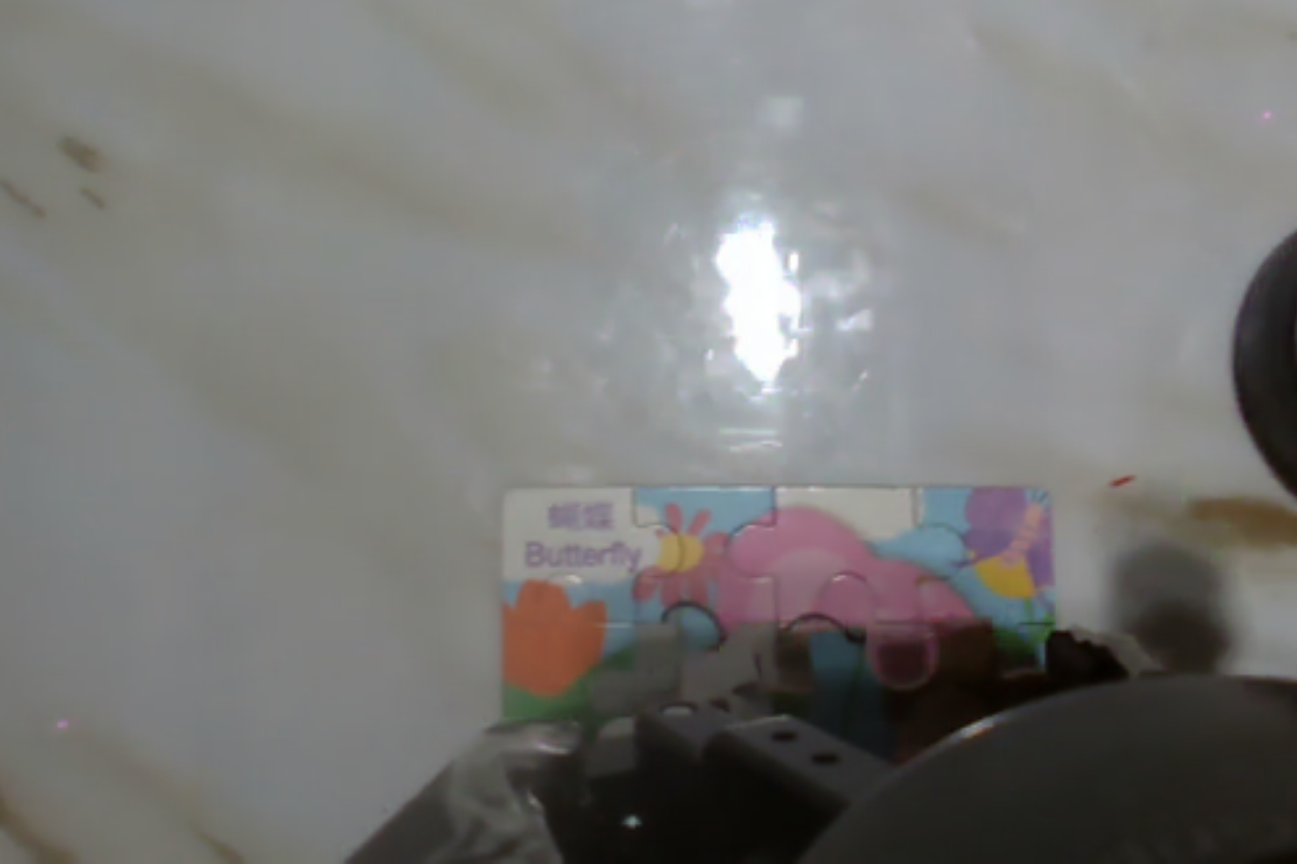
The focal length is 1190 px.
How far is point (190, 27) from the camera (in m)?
0.272
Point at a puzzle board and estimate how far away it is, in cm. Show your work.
Location: (657, 576)
Edges: (502, 616), (1054, 622)
Apparent size = sqrt((1054 - 502)**2 + (622 - 616)**2) = 552 px
Real size ~ 12.0 cm
Depth = focal length * real size / apparent size = 1190 * 12.0 / 552 = 25.9 cm
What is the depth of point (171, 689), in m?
0.260
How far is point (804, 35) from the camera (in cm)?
27.2
